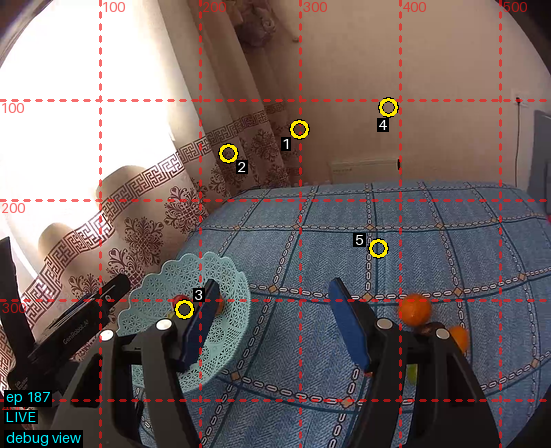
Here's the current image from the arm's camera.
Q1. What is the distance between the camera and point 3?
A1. 87 mm

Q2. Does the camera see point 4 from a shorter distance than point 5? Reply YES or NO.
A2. NO

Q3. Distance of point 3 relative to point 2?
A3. 651 mm

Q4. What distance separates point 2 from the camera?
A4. 663 mm

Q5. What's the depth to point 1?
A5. 1122 mm

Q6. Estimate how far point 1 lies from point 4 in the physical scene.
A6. 527 mm

